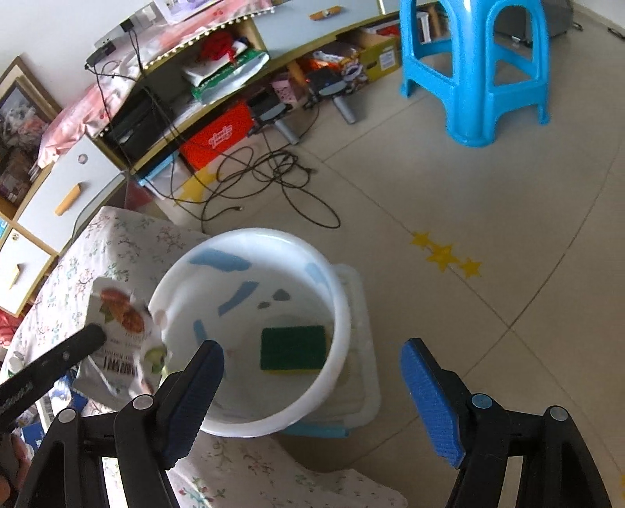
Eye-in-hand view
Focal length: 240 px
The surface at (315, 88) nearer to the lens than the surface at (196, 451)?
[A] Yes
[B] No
B
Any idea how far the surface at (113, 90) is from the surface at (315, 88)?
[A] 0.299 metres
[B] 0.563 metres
B
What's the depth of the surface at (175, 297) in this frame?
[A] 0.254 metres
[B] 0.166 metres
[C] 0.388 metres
A
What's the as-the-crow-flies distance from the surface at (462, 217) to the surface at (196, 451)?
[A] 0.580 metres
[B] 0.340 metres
A
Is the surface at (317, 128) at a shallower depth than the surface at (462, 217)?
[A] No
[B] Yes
A
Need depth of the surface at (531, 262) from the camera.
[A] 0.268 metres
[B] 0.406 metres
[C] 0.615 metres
B
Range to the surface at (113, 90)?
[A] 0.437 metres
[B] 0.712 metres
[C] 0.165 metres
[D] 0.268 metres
A
